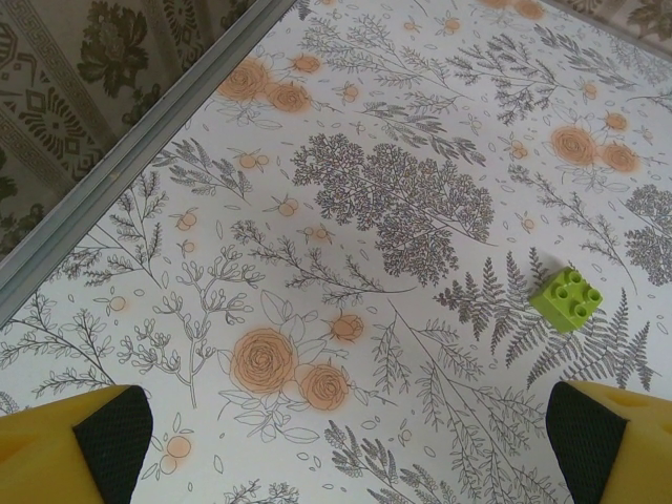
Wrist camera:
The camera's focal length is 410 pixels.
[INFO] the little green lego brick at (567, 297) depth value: 26.5 cm
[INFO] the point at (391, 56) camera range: 35.6 cm
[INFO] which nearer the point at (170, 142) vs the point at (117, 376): the point at (117, 376)
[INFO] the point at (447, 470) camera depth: 24.1 cm
